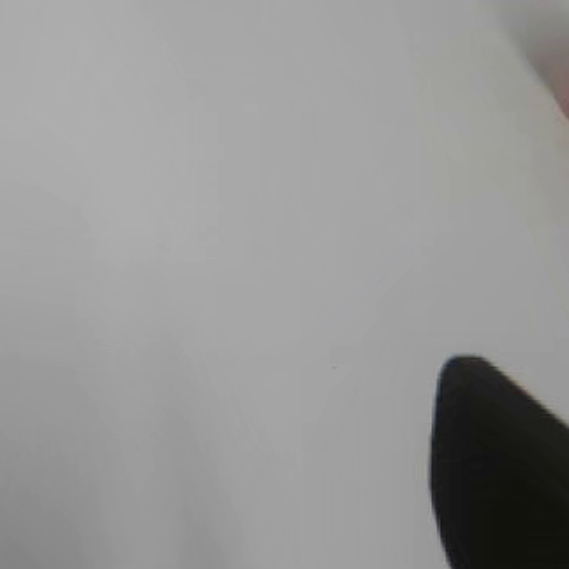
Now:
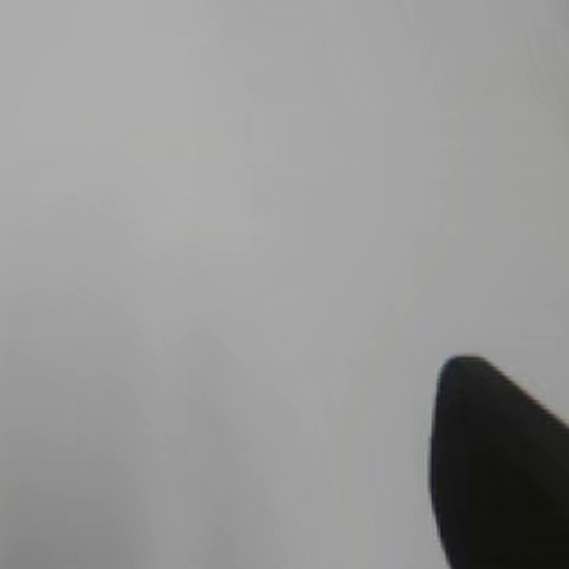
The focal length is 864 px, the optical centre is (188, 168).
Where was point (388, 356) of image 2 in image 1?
[340, 347]
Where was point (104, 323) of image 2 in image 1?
[58, 333]
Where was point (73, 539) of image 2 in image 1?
[37, 553]
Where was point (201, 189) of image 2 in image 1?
[148, 194]
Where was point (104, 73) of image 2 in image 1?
[45, 83]
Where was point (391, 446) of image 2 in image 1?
[348, 435]
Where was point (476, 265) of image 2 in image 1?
[420, 252]
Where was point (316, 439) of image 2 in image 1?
[274, 434]
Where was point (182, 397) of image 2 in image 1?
[140, 402]
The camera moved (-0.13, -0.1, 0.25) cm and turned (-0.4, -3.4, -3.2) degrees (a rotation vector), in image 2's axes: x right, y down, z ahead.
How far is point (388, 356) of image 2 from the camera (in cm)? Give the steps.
Match in image 1: (340, 347)
Lens distortion: small
Corrected for the turn = (340, 347) rotated by (0.4, 3.4, 3.2) degrees = (383, 353)
Disparity in x = 383 - 388 = -5 px, too small to triangulate
Depth by eye ≈ 42.2 cm
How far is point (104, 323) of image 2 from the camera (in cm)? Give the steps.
Match in image 1: (58, 333)
Lens distortion: small
Corrected for the turn = (58, 333) rotated by (0.4, 3.4, 3.2) degrees = (101, 320)
Disparity in x = 101 - 104 = -3 px, too small to triangulate
Depth by eye ≈ 44.5 cm
